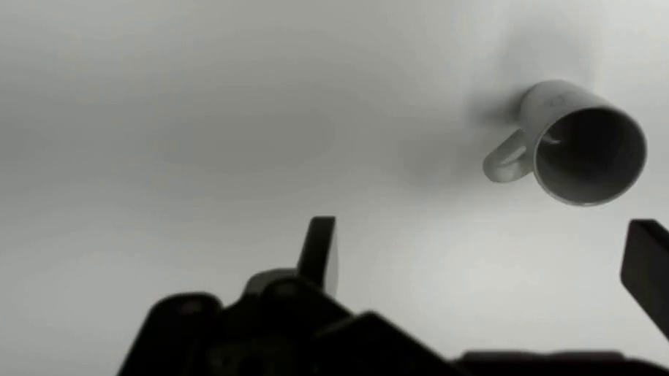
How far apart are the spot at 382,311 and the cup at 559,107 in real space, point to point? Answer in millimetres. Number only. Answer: 343
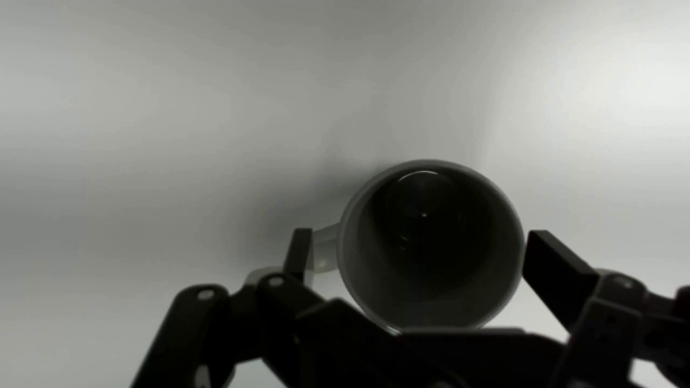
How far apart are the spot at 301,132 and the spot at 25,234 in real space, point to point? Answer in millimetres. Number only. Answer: 281
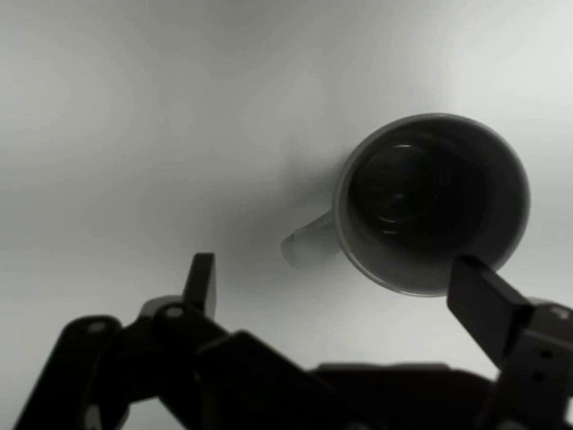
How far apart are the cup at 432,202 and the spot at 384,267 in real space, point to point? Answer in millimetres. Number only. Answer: 107
